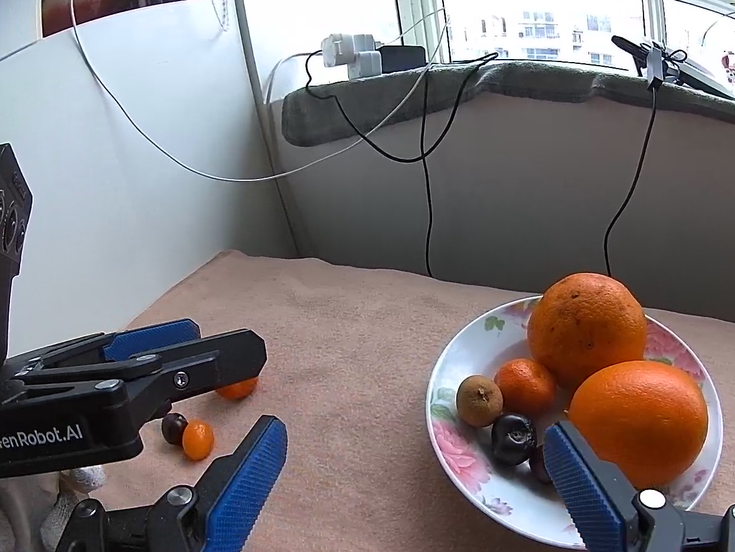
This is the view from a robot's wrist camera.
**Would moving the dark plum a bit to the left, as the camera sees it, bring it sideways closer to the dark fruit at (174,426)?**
yes

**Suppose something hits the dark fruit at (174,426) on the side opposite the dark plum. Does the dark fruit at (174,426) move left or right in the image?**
right

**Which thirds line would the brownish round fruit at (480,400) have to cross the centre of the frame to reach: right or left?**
left

